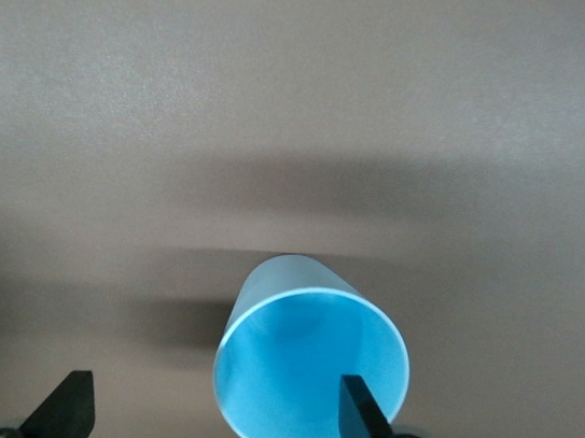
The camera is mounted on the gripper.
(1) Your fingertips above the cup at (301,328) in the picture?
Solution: No
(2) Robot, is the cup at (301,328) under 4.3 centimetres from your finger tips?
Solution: No
